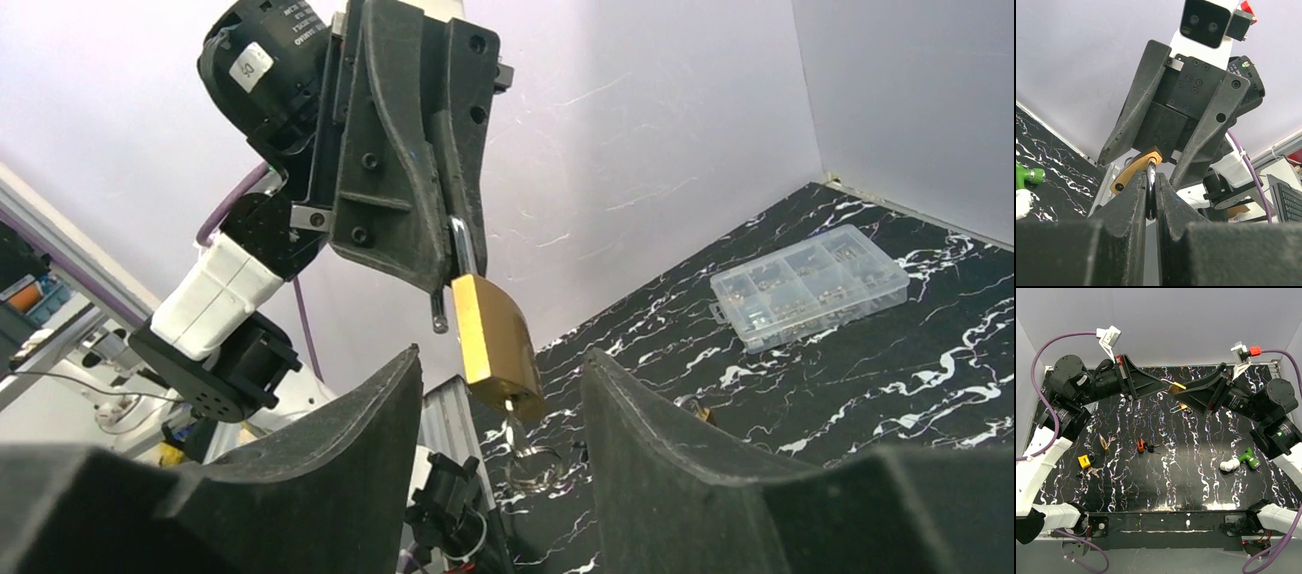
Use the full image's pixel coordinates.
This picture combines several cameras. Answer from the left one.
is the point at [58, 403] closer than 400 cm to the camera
Yep
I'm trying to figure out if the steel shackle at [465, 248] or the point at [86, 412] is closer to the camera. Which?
The steel shackle at [465, 248]
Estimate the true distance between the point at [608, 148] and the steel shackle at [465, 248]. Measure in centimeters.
69.5 cm
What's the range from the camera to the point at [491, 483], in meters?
0.728 m
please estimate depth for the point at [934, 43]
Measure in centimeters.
59.6 cm
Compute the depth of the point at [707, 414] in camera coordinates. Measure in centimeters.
64.0 cm
